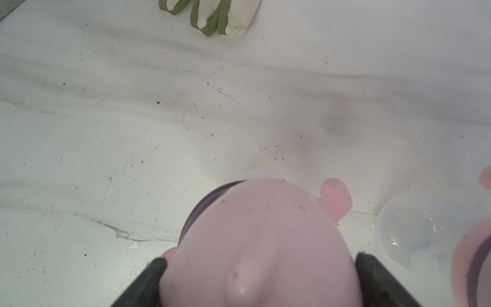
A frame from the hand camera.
> delta depth the spot at pixel x=16, y=269 vs the spot at pixel x=154, y=296, in centimeters? Use a full sentence.
In this image, the spot at pixel x=16, y=269 is behind the spot at pixel x=154, y=296 by roughly 20.2 cm.
> delta depth the spot at pixel x=37, y=144 vs the eared pink dome cap located at x=260, y=248, in centimeters? Use a full sentence.
In this image, the spot at pixel x=37, y=144 is behind the eared pink dome cap located at x=260, y=248 by roughly 21.9 cm.
> Depth reading at the spot at pixel x=91, y=193, in centimeters? Use a full sentence.
From the lens, the spot at pixel x=91, y=193 is about 28.7 cm away.
> How far is the spot at pixel x=314, y=169 from me, looking through this camera, in centimeters? Use a full sentence.
The depth of the spot at pixel x=314, y=169 is 26.4 cm.
> Give the 3D distance separating the eared pink dome cap located at x=260, y=248 and the spot at pixel x=154, y=296. Report lengths in centimeters. Use a full sentence.
The vector from the eared pink dome cap located at x=260, y=248 to the spot at pixel x=154, y=296 has a length of 3.7 cm.
> Tell me the distance from the viewpoint to the spot at pixel x=359, y=26. Report lengths in centimeters. Use a full sentence.
The camera is separated from the spot at pixel x=359, y=26 by 26.6 cm.
> How far away from the viewer does the spot at pixel x=132, y=237 sit, in centimeters? Use a full sentence.
The spot at pixel x=132, y=237 is at a depth of 28.0 cm.
> The spot at pixel x=359, y=26 from the spot at pixel x=37, y=144, distance, in centimeters? Use a full sentence.
Measured point to point, the spot at pixel x=359, y=26 and the spot at pixel x=37, y=144 are 36.6 cm apart.
